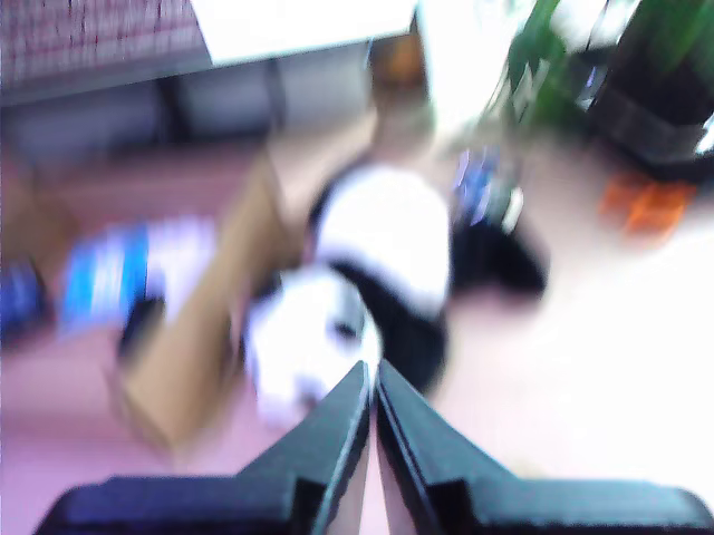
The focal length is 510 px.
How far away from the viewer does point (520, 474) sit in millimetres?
225

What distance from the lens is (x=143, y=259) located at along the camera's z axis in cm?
40.2

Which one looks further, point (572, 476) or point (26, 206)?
point (26, 206)

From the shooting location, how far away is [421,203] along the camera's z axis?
0.963 ft

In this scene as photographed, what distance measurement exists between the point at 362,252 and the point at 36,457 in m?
0.210

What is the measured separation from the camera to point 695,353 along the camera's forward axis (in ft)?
0.846

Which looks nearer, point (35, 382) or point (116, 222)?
point (35, 382)

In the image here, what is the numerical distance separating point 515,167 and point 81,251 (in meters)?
0.366

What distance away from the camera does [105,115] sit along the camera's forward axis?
548mm

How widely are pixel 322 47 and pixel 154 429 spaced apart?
35.4 cm

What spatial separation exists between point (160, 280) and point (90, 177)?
114 mm

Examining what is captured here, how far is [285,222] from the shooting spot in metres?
0.370

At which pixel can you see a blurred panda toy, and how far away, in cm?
(379, 239), 27.8 cm

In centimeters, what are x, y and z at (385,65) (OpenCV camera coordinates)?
(2.0, -18.4, 46.1)

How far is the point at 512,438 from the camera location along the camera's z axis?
239 millimetres

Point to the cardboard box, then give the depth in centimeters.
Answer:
(200,334), 27.7 centimeters

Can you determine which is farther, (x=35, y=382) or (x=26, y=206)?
(x=26, y=206)

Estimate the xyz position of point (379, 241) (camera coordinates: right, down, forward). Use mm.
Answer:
(9, -14, 277)

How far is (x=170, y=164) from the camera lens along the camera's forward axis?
391mm
